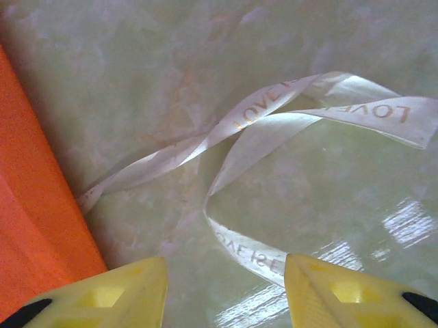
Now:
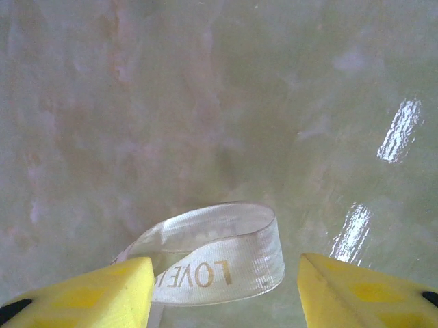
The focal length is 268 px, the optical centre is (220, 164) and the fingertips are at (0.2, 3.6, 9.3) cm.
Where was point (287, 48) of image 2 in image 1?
out of view
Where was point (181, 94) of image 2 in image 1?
out of view
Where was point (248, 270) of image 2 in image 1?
[421, 120]
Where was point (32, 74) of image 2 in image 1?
out of view
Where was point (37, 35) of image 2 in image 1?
out of view
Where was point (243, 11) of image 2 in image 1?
out of view
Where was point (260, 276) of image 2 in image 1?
[424, 130]
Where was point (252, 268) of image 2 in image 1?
[424, 121]
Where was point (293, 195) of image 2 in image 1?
out of view
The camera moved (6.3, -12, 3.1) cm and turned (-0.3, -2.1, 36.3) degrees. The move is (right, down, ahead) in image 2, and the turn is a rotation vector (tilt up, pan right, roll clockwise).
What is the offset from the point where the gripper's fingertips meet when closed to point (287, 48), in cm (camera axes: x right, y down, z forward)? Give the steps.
Same point in image 1: out of view, so can't triangulate
Estimated depth ≈ 10.2 cm
Right of the camera = (x - centre x) * depth / focal length = (287 - 220) * 10.2 / 268 = 2.5 cm
Down from the camera = (y - centre y) * depth / focal length = (48 - 164) * 10.2 / 268 = -4.4 cm
From the fingertips = (right, down, depth) - fingertips = (2.5, -4.4, 10.2) - (0.2, 3.6, 9.3) = (2.3, -8.0, 0.9) cm
Would closing now pinch that exact spot? no
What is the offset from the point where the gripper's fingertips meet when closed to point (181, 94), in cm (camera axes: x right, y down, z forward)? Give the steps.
Same point in image 1: out of view, so can't triangulate
Estimated depth ≈ 11.3 cm
Right of the camera = (x - centre x) * depth / focal length = (181 - 220) * 11.3 / 268 = -1.6 cm
Down from the camera = (y - centre y) * depth / focal length = (94 - 164) * 11.3 / 268 = -3.0 cm
From the fingertips = (right, down, depth) - fingertips = (-1.6, -3.0, 11.3) - (0.2, 3.6, 9.3) = (-1.8, -6.6, 2.0) cm
Would closing now pinch that exact spot? no
